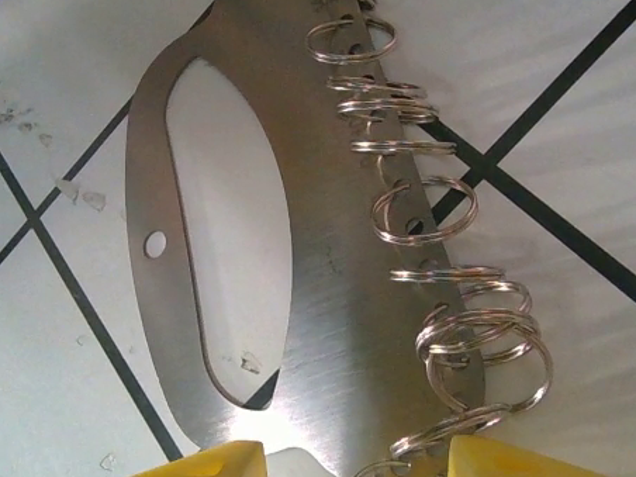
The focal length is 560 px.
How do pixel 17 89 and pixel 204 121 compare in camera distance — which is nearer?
pixel 204 121

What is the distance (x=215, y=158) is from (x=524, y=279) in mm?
88

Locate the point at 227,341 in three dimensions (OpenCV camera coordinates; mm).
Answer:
(-22, 26, 138)

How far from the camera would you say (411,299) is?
0.391 ft

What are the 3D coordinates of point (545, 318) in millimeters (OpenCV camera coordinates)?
(45, 16, 107)

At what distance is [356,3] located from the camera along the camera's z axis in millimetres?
147

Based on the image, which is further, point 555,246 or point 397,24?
point 397,24

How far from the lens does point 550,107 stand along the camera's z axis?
119 millimetres

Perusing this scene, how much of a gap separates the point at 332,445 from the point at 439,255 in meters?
0.047

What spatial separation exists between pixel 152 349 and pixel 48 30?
0.131 metres

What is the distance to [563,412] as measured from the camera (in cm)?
10.1

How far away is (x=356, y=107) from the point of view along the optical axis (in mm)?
138

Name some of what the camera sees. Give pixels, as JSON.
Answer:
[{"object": "keyring", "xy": [304, 301]}, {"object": "split rings", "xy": [466, 331]}]

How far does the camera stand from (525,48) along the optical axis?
125mm

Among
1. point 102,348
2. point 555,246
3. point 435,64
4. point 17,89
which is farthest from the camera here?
point 17,89

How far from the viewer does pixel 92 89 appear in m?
0.187

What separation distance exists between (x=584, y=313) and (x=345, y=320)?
0.165 feet

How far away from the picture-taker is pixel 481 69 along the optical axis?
12.8 cm
